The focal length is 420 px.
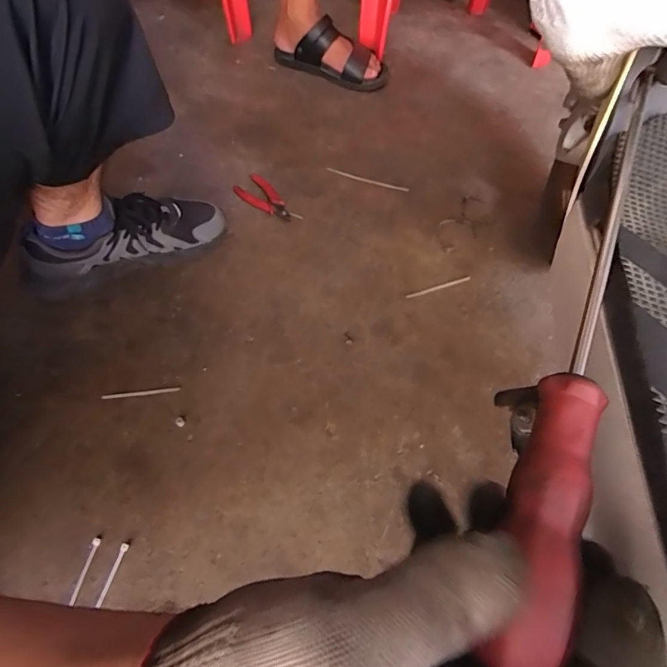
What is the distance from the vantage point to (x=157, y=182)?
0.75 metres

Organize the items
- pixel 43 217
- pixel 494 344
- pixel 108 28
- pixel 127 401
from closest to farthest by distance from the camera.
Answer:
pixel 108 28
pixel 43 217
pixel 127 401
pixel 494 344

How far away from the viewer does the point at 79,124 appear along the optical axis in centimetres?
30.4

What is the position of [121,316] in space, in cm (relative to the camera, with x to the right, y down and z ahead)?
(-30.1, -2.4, 58.4)

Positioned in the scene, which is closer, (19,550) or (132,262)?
(19,550)

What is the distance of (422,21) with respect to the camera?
1.12 meters

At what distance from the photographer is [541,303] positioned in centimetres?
61.6

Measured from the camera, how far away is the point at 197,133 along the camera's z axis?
836 mm

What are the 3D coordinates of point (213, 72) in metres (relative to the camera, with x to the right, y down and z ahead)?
(-0.277, -0.603, 0.953)

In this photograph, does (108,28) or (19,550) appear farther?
(19,550)

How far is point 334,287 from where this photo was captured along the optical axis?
61.6cm

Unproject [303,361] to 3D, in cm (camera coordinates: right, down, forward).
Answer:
(-4.0, 3.7, 55.1)

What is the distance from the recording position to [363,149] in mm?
802

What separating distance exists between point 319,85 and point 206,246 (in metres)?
0.53

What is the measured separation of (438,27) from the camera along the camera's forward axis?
3.652 feet

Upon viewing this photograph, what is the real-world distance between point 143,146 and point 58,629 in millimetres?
813

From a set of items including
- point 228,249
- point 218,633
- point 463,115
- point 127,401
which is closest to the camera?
point 218,633

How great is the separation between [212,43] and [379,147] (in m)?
0.59

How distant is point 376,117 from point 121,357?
67.9 centimetres

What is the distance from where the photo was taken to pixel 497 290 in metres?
0.63

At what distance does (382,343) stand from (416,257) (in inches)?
6.77

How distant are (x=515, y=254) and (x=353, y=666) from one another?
0.68 m
